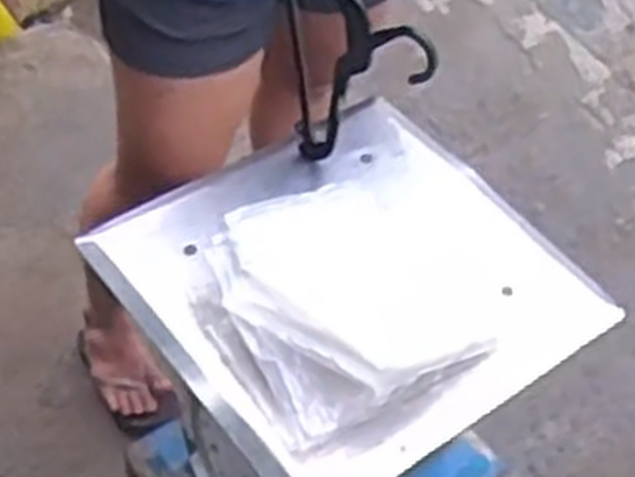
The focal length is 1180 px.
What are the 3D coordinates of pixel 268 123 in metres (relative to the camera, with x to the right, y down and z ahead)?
(-0.068, -0.158, 1.634)

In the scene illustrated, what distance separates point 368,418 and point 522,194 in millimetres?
1223

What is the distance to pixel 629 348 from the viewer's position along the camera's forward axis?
191.8cm

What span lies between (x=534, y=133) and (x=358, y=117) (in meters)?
0.994

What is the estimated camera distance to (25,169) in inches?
72.24

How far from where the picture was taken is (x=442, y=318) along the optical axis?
3.609 feet

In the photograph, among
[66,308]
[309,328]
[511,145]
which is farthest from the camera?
[511,145]

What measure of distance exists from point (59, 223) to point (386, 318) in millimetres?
814

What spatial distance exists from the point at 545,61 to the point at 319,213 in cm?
138.7

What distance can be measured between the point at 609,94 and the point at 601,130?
129mm

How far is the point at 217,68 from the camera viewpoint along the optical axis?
1.321m

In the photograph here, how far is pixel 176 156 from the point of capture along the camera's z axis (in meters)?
1.323

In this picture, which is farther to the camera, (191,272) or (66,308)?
(66,308)

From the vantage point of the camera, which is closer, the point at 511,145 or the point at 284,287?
the point at 284,287

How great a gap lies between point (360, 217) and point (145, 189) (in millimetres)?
314

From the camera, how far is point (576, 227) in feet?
7.025

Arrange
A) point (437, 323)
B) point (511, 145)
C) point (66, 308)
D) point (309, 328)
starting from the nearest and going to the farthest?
point (309, 328) → point (437, 323) → point (66, 308) → point (511, 145)

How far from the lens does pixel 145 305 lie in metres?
1.098

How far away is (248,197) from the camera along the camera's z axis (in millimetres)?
1202

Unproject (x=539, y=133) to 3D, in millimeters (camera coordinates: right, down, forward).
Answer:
(410, -194, 2188)

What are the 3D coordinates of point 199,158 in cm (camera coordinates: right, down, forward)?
(-13.2, -9.0, 132.9)

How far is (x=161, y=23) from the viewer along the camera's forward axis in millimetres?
1275

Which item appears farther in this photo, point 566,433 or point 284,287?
point 566,433
